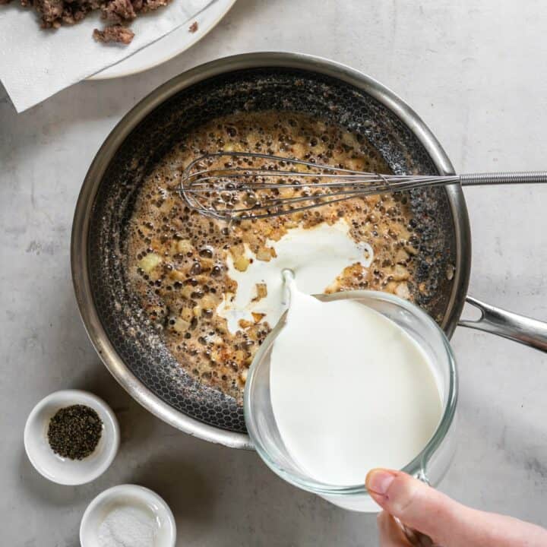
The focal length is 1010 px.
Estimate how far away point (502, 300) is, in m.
0.801
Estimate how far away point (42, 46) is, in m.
0.783
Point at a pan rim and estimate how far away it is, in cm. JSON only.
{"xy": [159, 100], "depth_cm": 73.3}
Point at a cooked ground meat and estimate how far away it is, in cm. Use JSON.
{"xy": [114, 34], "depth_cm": 77.2}
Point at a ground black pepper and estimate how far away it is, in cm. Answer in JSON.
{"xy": [74, 431], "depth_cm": 79.8}
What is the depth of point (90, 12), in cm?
78.6
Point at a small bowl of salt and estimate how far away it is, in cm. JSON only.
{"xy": [128, 520], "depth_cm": 80.3}
